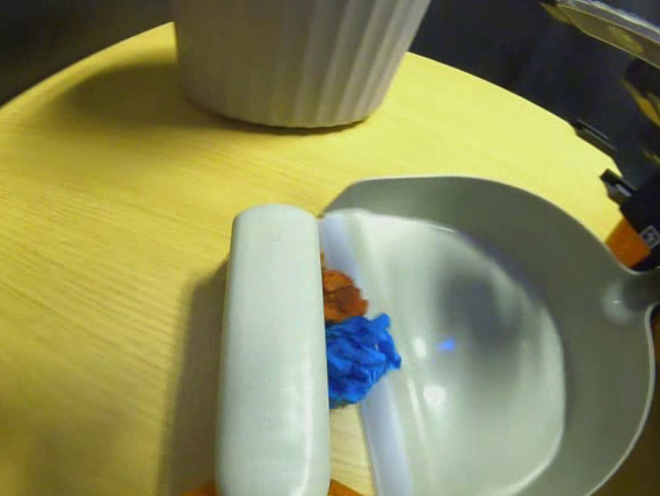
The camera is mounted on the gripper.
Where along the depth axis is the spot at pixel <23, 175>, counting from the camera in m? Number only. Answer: 0.185
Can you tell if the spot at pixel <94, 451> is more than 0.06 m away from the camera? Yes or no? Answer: yes
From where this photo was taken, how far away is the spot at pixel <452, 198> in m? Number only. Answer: 0.218
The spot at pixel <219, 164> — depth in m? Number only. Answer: 0.227
